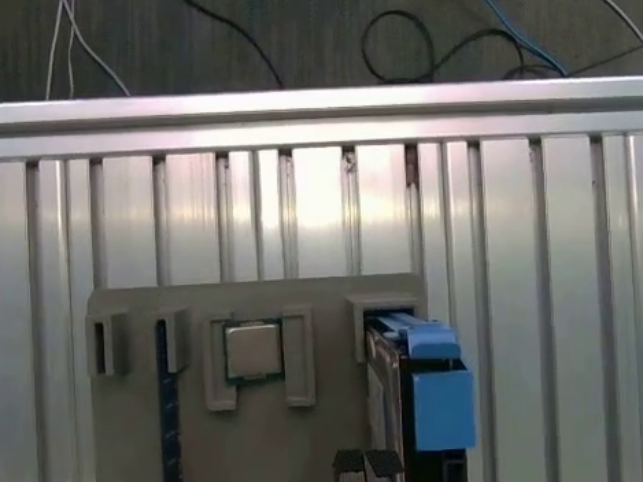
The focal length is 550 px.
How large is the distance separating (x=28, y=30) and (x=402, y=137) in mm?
1193

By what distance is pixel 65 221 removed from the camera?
0.346 m

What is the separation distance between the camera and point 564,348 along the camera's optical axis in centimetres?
34.1

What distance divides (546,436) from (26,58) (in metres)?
1.303

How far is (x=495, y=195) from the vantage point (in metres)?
0.348

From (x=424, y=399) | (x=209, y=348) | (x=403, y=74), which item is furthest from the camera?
(x=403, y=74)

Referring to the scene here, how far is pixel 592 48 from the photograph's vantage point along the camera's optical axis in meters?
1.227

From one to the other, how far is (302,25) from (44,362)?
3.439 feet

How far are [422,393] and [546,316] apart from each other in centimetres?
19.9

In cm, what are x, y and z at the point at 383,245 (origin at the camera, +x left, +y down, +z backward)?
(-3.9, 0.3, -34.5)

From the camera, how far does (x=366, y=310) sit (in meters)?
0.306

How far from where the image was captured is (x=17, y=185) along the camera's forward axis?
0.346 metres

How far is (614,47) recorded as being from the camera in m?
1.229

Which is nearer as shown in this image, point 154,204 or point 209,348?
point 209,348

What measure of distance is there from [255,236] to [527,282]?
17.5 cm

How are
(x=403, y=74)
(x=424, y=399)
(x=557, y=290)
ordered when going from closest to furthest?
(x=424, y=399) → (x=557, y=290) → (x=403, y=74)

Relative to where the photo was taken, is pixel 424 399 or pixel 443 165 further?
pixel 443 165

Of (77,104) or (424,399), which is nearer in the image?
(424,399)

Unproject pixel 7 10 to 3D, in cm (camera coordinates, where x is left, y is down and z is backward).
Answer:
(69.7, -51.3, -123.0)

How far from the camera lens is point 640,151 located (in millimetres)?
349

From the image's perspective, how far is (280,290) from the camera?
333mm

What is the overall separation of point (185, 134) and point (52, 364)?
0.167 metres

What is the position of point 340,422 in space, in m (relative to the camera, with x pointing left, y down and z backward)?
(-0.012, 0.110, -0.326)
